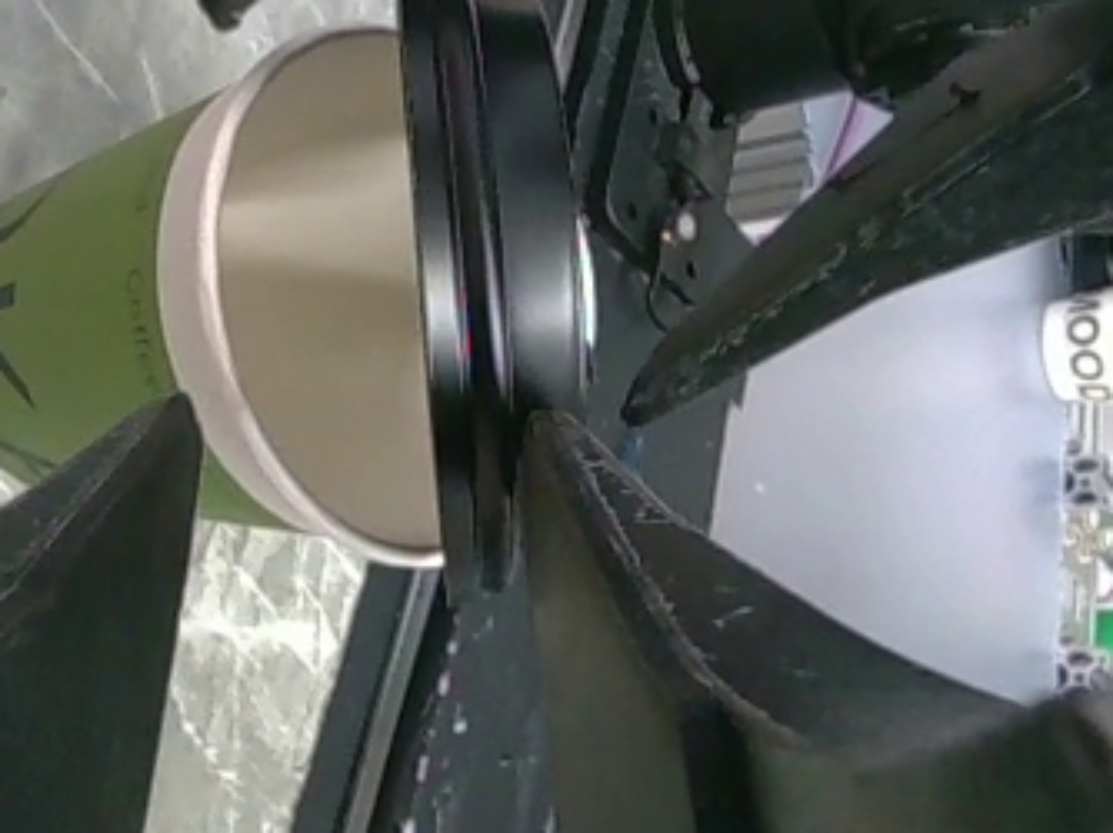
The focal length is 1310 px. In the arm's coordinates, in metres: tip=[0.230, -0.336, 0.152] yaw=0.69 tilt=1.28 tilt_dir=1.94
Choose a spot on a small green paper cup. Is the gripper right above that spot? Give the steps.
Small green paper cup: at (224, 258)
Going straight down, the gripper lands at: (357, 436)
Offset right in the picture: about 0.000 m
Offset up in the picture: about 0.026 m
Picture right, in the arm's axes = (cos(yaw), sin(yaw)) = (cos(0.69), sin(0.69)) = (0.771, 0.637)
Picture up, in the arm's axes = (-sin(yaw), cos(yaw)) = (-0.637, 0.771)
Move = offset right * picture right + offset up * picture up = 0.000 * (0.771, 0.637) + 0.026 * (-0.637, 0.771) = (-0.017, 0.020) m
Target = tip + move = (0.230, -0.336) + (-0.017, 0.020) = (0.213, -0.316) m
Distance to move = sqrt((-0.017)^2 + 0.020^2) = 0.026 m
Lined up (within 0.02 m)? 0.026 >= 0.02, so no
